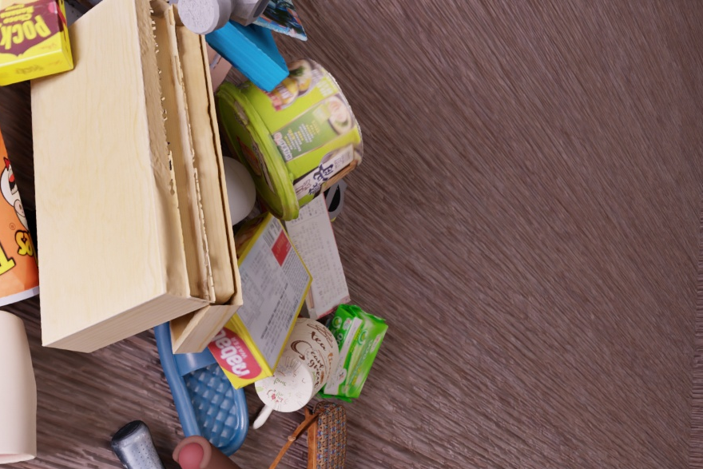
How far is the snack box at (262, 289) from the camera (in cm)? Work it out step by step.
Edges: (279, 220), (236, 388)
True size parallel to the image plane ≈ 16.9 cm
Size in the image = sqrt((279 - 236)^2 + (388 - 220)^2) = 173 px
Focal length ≈ 730 px
Distance from the camera = focal length * true size / size in the image = 730 * 16.9 / 173 = 71.3 cm
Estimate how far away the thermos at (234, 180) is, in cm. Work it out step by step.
Edges: (34, 242), (252, 183)
True size parallel to the image plane ≈ 20.4 cm
Size in the image = sqrt((252 - 34)^2 + (242 - 183)^2) = 226 px
Distance from the camera = focal length * true size / size in the image = 730 * 20.4 / 226 = 65.9 cm
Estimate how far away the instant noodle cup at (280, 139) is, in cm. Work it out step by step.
Edges: (222, 85), (297, 216)
True size parallel to the image plane ≈ 14.7 cm
Size in the image = sqrt((297 - 222)^2 + (216 - 85)^2) = 151 px
Distance from the camera = focal length * true size / size in the image = 730 * 14.7 / 151 = 71.1 cm
